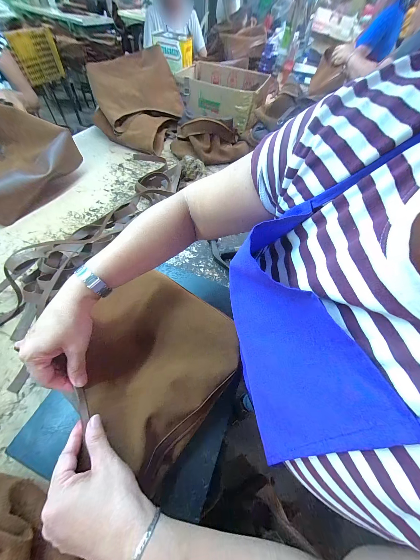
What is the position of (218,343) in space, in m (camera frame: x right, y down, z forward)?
(0.014, 0.103, 0.315)

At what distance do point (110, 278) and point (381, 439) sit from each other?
0.296 meters

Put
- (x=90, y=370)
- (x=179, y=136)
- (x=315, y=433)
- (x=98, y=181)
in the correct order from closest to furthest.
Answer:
(x=315, y=433)
(x=90, y=370)
(x=98, y=181)
(x=179, y=136)

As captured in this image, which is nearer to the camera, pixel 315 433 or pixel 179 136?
pixel 315 433

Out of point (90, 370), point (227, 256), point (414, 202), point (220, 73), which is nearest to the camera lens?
point (414, 202)

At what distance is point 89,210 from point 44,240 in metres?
0.151

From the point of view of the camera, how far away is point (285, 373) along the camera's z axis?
7.35 inches

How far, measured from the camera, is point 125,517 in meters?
0.171

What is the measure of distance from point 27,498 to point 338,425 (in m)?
0.398

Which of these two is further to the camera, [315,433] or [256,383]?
[256,383]

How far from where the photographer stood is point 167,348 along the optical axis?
0.333 meters

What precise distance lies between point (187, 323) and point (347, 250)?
0.264m

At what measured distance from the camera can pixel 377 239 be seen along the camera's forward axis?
5.06 inches

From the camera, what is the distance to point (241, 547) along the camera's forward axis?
0.180 m

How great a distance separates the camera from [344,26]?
160.1 cm

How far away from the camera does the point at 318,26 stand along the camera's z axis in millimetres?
1497

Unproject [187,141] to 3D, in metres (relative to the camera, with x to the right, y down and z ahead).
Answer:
(-0.091, -0.570, 0.797)

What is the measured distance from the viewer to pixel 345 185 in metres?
0.155

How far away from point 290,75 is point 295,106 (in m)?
1.493

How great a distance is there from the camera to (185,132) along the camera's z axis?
2.553 ft

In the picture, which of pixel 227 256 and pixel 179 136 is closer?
pixel 227 256

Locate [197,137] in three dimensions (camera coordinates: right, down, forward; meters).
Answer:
(-0.050, -0.565, 0.768)

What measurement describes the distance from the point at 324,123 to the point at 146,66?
103.9 cm
